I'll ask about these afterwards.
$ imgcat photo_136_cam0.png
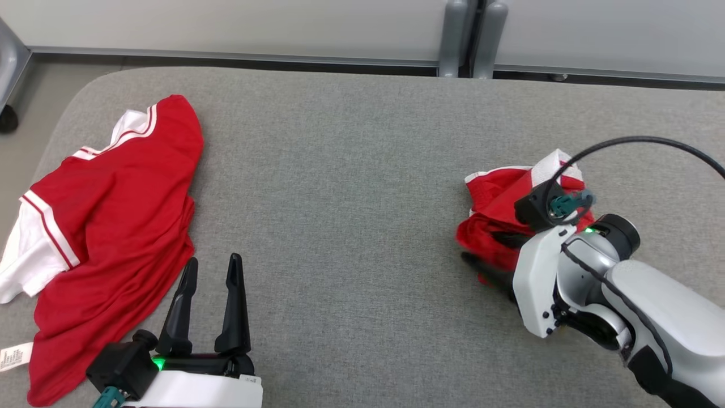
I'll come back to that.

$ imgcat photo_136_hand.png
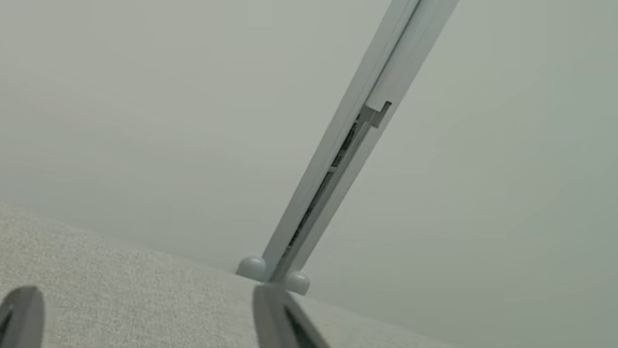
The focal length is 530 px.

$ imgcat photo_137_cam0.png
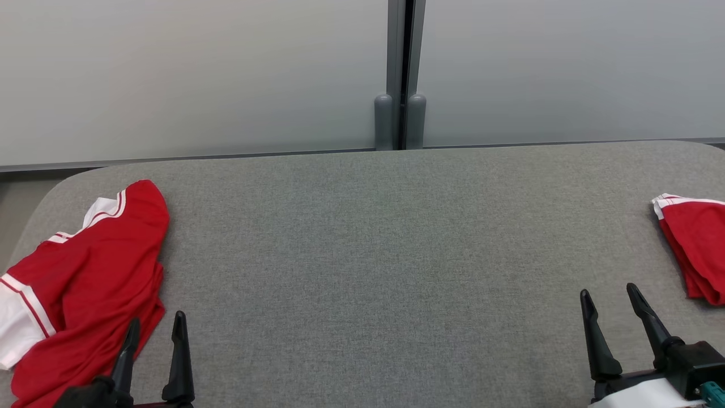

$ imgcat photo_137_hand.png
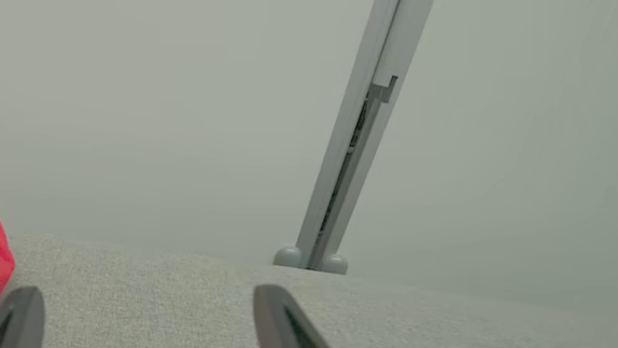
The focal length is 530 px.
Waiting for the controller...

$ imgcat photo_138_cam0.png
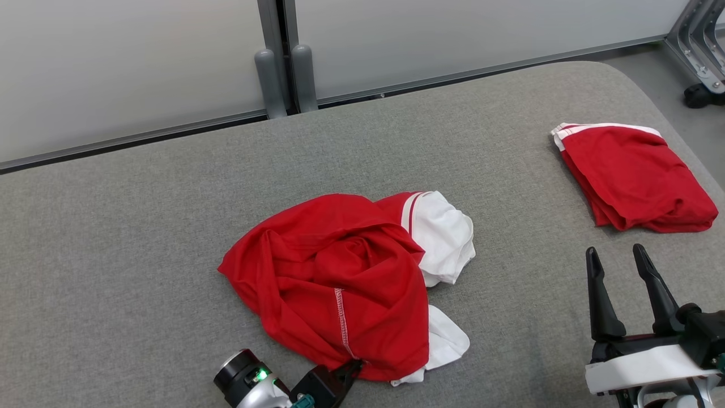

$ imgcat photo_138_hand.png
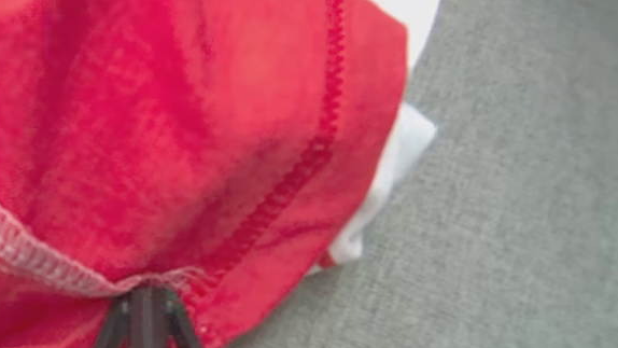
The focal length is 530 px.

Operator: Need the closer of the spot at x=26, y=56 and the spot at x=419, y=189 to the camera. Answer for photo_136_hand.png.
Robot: The spot at x=26, y=56.
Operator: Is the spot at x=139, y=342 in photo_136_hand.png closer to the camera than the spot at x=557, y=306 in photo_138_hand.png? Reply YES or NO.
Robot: NO.
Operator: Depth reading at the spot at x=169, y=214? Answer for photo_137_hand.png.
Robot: 75.0 centimeters.
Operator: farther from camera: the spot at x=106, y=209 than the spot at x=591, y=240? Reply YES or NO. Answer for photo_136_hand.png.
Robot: NO.
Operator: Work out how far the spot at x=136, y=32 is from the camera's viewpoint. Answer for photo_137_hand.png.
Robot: 65.4 centimeters.
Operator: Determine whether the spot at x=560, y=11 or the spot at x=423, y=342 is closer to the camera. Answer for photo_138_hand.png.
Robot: The spot at x=423, y=342.
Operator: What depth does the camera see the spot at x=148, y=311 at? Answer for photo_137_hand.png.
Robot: 32.2 centimeters.
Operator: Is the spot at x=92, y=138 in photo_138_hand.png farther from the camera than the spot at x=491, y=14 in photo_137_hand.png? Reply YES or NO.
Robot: NO.
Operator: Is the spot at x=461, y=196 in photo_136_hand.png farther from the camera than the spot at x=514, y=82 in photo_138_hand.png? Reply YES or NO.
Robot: YES.
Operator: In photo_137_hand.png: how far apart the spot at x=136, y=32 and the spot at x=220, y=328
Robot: 45.4 centimeters.
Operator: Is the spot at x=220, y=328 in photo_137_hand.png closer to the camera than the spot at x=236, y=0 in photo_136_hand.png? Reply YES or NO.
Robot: YES.
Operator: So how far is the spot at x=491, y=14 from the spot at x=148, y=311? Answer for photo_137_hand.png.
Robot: 61.0 centimeters.
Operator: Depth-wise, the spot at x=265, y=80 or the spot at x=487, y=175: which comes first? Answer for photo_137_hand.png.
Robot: The spot at x=265, y=80.
